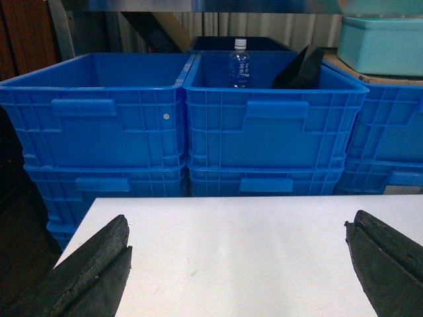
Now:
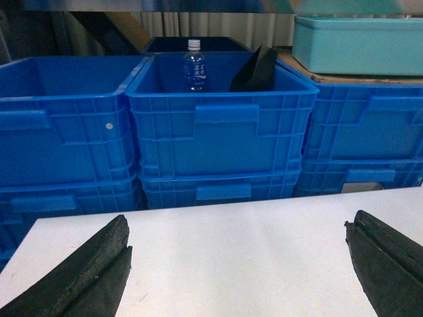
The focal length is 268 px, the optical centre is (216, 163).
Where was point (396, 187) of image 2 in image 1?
out of view
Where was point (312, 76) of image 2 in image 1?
[360, 77]
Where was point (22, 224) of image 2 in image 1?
[82, 201]
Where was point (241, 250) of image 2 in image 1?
[283, 240]
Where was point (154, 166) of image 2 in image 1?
[202, 156]
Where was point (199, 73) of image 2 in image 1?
[243, 71]
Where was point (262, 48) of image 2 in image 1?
[308, 48]
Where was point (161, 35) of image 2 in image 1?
[201, 34]
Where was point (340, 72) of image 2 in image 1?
[389, 73]
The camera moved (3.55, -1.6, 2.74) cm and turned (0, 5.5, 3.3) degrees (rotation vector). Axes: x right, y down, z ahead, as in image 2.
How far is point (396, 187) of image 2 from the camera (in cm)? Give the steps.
Match in image 1: out of view, so can't triangulate
Depth by eye ≈ 60.0 cm
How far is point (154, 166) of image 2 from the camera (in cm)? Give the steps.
Match in image 1: (202, 156)
Lens distortion: small
With the camera's turn undone = (202, 156) rotated by (0, -5.5, -3.3) degrees = (176, 158)
Shift in x = 176 - 154 = 22 px
Pixels from centre = 176 - 216 = -40 px
Depth = (focal length * move right - pixels from centre * move ahead) / shift = (268 * 3.55 - (-40) * 2.74) / 22 = (951.4 - (-109.6)) / 22 = 1061 / 22 = 48.2 cm
